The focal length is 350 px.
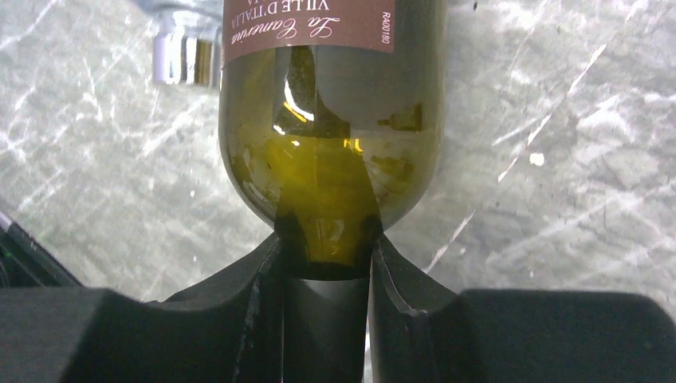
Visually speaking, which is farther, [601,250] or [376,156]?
[601,250]

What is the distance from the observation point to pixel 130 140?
242 millimetres

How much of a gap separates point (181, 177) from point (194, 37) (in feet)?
0.342

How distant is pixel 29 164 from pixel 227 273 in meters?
0.282

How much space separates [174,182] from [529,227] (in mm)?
221

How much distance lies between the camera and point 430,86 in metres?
0.101

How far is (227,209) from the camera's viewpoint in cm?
22.6

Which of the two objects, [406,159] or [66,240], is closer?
[406,159]

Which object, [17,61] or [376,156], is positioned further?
[17,61]

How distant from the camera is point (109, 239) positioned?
25.3 cm

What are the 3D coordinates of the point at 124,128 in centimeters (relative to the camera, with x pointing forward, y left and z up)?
(24.3, 15.5, 4.3)

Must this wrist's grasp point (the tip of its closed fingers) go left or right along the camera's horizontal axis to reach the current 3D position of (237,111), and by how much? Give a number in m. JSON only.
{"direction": "left", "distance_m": 0.025}

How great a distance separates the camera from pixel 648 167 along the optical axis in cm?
16.6

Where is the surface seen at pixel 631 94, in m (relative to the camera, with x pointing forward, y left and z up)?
(0.165, -0.139, 0.046)

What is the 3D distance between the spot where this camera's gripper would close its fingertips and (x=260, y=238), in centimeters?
8.8

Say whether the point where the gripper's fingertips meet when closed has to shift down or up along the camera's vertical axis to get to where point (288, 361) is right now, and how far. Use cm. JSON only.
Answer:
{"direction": "down", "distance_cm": 3.6}

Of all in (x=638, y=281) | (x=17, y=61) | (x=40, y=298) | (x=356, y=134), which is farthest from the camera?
(x=17, y=61)

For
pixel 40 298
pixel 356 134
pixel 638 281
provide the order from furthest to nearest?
pixel 638 281, pixel 356 134, pixel 40 298

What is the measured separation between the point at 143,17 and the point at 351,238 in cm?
23.0

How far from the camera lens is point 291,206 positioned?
0.102m

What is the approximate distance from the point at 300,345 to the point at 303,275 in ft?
0.070

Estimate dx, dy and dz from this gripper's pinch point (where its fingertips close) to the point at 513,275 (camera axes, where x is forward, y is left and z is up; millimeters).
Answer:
(35, -97, -27)

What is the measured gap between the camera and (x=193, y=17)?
159 millimetres

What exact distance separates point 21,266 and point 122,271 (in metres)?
0.085

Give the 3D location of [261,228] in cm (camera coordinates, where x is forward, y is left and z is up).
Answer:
(22.1, 5.3, -2.5)

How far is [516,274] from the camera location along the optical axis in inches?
7.25

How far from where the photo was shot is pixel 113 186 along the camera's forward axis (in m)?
0.249
